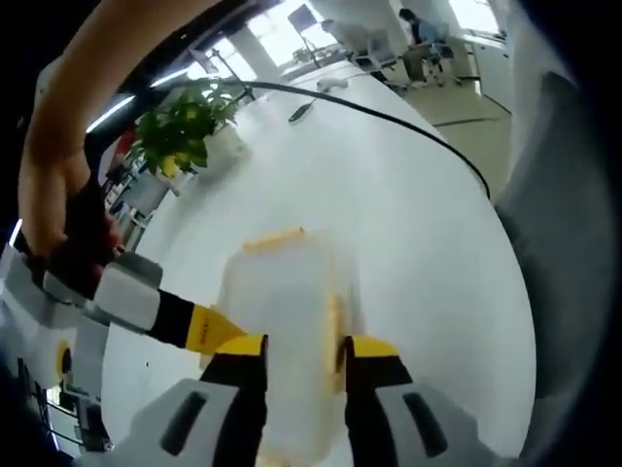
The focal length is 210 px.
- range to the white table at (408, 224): 0.201 m
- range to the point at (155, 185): 1.862 m
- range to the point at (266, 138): 0.560 m
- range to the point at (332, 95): 0.557 m
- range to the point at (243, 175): 0.473 m
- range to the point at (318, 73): 1.031 m
